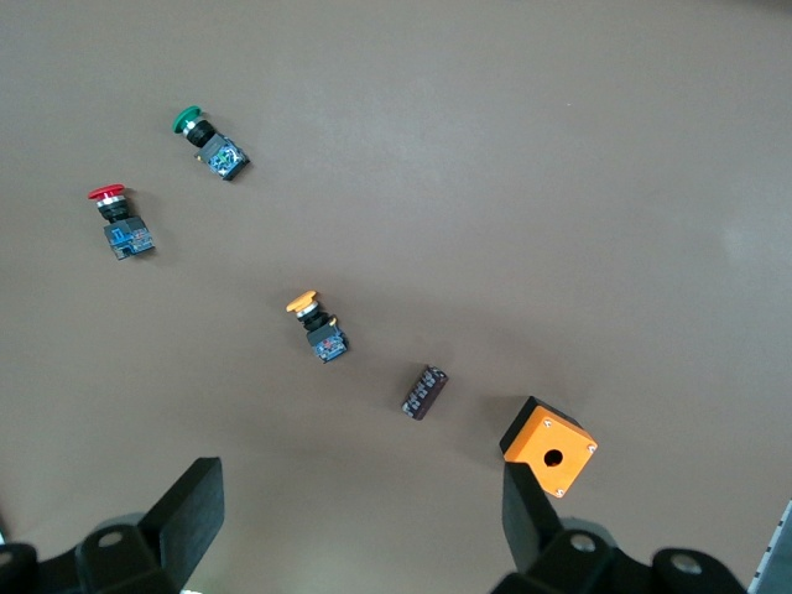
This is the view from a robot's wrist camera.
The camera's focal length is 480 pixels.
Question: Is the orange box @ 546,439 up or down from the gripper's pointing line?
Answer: down

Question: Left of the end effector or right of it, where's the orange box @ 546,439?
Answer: right

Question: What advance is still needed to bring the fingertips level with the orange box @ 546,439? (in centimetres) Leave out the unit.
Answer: 35.6

